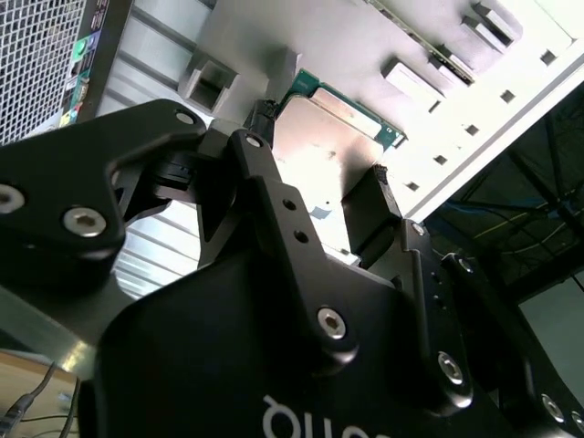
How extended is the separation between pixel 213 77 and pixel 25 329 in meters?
0.285

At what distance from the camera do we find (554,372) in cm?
9.8

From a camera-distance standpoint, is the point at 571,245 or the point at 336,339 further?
the point at 571,245

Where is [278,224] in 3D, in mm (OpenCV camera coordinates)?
(-3, 2, 82)

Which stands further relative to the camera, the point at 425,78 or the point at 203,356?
the point at 425,78

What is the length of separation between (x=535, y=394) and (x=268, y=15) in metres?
0.295

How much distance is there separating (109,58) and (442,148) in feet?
1.033

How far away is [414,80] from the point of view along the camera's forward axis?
0.993 ft

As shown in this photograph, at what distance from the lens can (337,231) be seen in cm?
43.4

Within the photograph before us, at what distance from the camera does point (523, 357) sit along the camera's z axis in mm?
95

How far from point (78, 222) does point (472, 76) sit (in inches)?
12.13

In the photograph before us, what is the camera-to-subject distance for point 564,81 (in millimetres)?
314

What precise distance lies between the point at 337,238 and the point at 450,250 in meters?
1.277

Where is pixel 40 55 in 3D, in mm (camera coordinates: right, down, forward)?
(-154, -100, 221)

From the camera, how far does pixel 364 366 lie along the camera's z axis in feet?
0.241

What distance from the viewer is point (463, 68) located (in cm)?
28.2

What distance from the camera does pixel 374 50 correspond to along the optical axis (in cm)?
29.8

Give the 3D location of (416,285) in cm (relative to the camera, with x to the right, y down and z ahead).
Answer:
(3.3, 1.8, 9.5)

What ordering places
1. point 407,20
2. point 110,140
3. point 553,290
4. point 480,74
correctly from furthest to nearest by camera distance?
point 553,290 → point 480,74 → point 407,20 → point 110,140

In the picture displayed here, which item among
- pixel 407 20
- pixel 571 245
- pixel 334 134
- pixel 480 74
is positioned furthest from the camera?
pixel 571 245

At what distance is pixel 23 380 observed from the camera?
997mm

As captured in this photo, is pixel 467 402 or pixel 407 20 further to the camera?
pixel 407 20

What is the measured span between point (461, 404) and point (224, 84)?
0.898 feet
